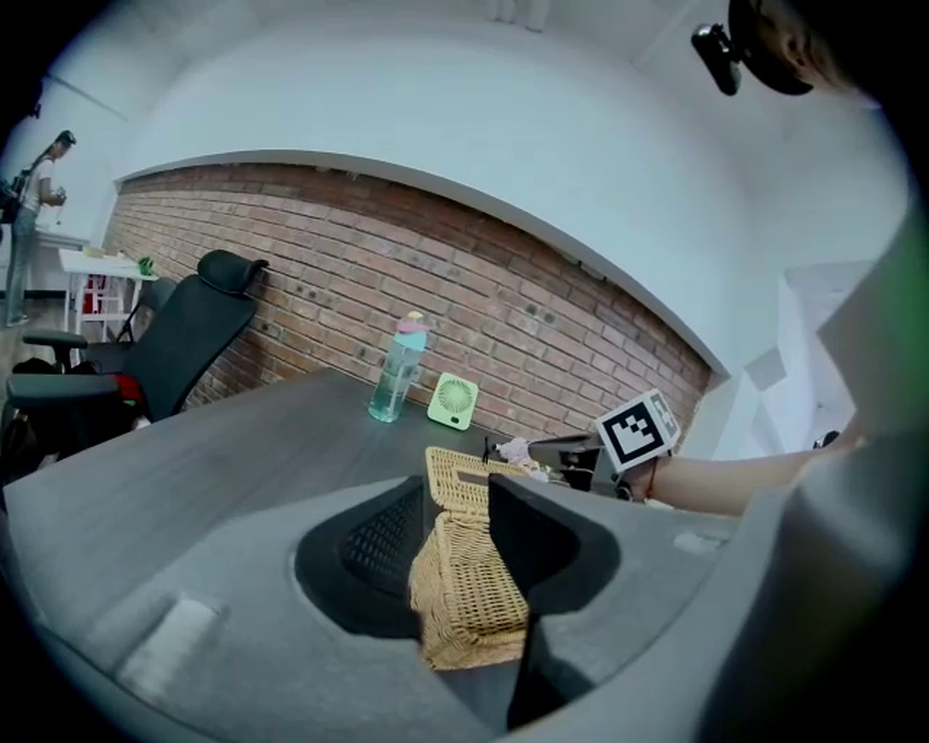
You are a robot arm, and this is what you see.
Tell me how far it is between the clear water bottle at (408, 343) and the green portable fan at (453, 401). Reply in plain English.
The clear water bottle at (408, 343) and the green portable fan at (453, 401) are 0.271 m apart.
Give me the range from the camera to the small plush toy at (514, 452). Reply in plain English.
The distance from the camera to the small plush toy at (514, 452) is 0.522 m.
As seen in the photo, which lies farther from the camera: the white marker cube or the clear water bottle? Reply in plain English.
Between the white marker cube and the clear water bottle, the one lying at greater depth is the clear water bottle.
